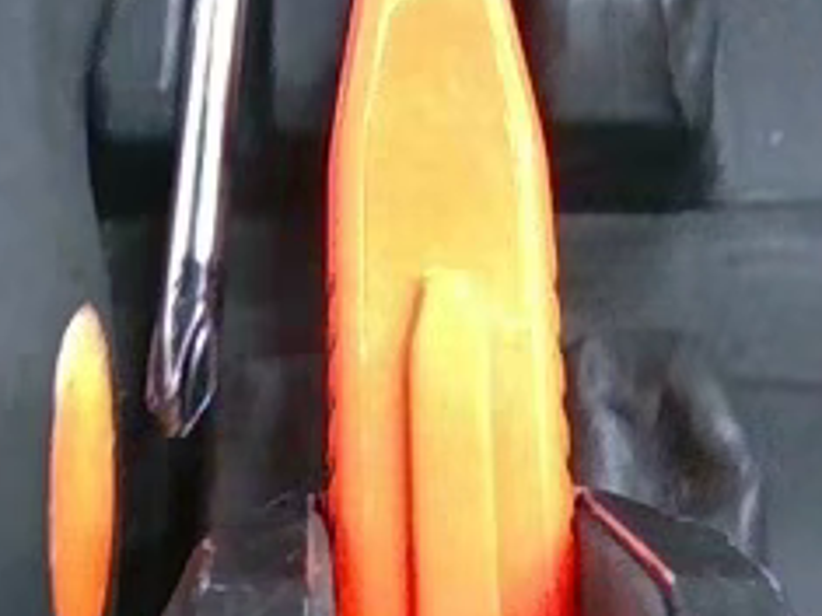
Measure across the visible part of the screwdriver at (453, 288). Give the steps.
Actual size ≈ 1.6 cm
Edges: (329, 293), (552, 285)
Size in pixels = √((552 - 329)² + (293 - 285)²) = 223 px
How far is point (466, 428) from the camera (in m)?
0.090
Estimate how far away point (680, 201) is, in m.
0.122
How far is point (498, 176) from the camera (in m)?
0.100
